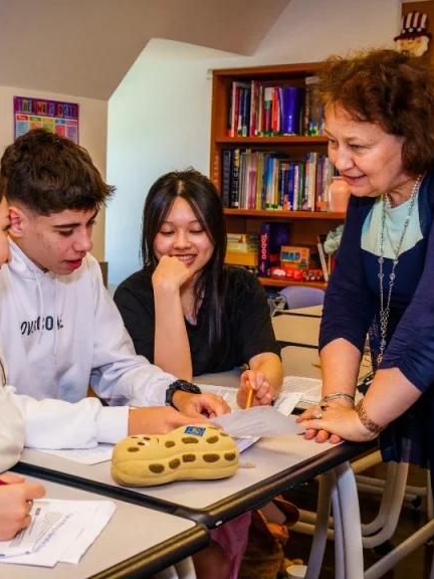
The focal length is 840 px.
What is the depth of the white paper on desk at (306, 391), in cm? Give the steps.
Edge pixels: (282, 390), (321, 390)
Real span ≈ 9.7 cm
Apparent span = 321 - 282 = 39 px
Distance = focal length * real span / apparent span = 840 * 9.7 / 39 = 208.9 cm
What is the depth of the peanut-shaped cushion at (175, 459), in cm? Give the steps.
Edge pixels: (110, 466), (240, 453)
Real span ≈ 20.5 cm
Apparent span = sqrt((240 - 110)^2 + (466 - 453)^2) = 131 px
Distance = focal length * real span / apparent span = 840 * 20.5 / 131 = 131.5 cm
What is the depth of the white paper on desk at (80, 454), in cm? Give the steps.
Edge pixels: (40, 451), (113, 445)
Real span ≈ 12.9 cm
Apparent span = sqrt((113 - 40)^2 + (451 - 445)^2) = 73 px
Distance = focal length * real span / apparent span = 840 * 12.9 / 73 = 148.4 cm
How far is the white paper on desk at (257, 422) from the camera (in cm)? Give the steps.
Edge pixels: (210, 422), (295, 420)
Real span ≈ 14.6 cm
Apparent span = sqrt((295 - 210)^2 + (422 - 420)^2) = 85 px
Distance = focal length * real span / apparent span = 840 * 14.6 / 85 = 144.3 cm
